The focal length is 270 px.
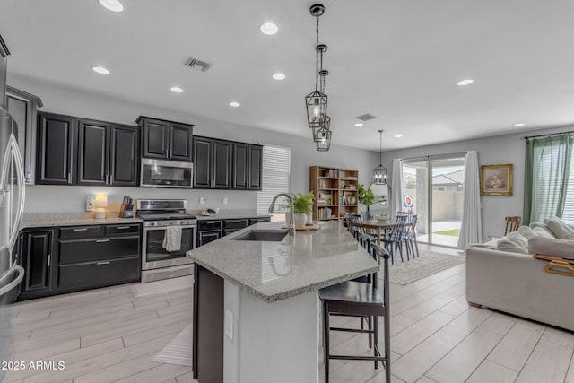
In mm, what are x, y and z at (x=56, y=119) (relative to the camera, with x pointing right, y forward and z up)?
(-2972, 3480, 927)

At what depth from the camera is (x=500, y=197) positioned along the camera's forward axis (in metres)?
5.97

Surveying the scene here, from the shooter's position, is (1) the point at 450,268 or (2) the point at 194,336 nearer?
(2) the point at 194,336

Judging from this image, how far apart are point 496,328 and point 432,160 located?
5.35 meters

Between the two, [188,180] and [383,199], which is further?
[383,199]

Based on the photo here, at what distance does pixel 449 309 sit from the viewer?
3078 millimetres

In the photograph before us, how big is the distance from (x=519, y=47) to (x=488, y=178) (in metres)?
4.45

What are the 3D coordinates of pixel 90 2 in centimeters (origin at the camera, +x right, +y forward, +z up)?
(-148, 203, 142)

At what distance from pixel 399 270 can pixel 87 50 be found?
5.13 m

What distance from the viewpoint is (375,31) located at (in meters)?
2.35

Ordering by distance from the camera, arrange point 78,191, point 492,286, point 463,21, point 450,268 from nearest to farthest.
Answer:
point 463,21
point 492,286
point 78,191
point 450,268

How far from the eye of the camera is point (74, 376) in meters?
1.89

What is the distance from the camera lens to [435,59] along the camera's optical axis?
2.81 meters

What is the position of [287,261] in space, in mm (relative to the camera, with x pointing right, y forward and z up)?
(3, 1505, -391)

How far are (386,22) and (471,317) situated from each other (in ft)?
10.0

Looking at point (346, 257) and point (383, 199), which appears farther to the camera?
point (383, 199)

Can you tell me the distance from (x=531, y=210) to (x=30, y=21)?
7.91 metres

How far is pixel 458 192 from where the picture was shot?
22.2ft

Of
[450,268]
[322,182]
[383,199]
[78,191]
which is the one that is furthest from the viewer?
[383,199]

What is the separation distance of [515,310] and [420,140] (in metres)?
4.62

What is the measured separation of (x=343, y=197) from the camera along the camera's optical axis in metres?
7.02

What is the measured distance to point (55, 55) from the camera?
9.20 ft

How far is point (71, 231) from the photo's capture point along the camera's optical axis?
3.37 metres
